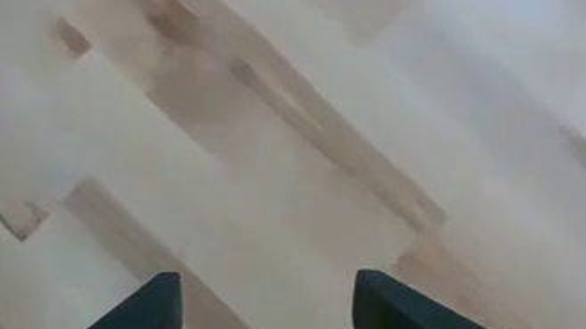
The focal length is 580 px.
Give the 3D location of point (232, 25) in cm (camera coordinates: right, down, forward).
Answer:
(-3.0, -6.6, 28.1)

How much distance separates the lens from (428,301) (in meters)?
0.095

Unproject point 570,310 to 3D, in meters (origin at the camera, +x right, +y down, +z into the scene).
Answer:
(0.126, 0.067, 0.277)

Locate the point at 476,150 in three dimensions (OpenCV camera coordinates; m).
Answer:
(0.085, -0.006, 0.286)

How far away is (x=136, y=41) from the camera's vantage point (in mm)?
273

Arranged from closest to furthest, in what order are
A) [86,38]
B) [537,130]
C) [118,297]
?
1. [118,297]
2. [86,38]
3. [537,130]

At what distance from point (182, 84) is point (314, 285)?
111 millimetres

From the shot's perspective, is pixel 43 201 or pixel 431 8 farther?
pixel 431 8

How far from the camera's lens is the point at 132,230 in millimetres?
256

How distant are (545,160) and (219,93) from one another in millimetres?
157

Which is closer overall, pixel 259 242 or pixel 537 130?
pixel 259 242

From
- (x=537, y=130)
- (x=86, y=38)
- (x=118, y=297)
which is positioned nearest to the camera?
(x=118, y=297)

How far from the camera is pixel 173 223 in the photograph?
25.9cm

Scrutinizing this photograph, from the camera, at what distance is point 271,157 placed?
10.69 inches

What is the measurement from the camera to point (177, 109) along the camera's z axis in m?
0.270

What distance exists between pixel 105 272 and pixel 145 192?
0.040 metres

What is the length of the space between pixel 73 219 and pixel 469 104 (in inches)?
7.58

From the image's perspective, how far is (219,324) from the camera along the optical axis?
0.253 metres

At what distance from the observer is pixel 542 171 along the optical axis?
288mm

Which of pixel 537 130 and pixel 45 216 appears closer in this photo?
pixel 45 216

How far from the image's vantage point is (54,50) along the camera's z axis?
267 millimetres

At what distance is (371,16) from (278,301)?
0.469 feet

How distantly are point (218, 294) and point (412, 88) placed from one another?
133mm
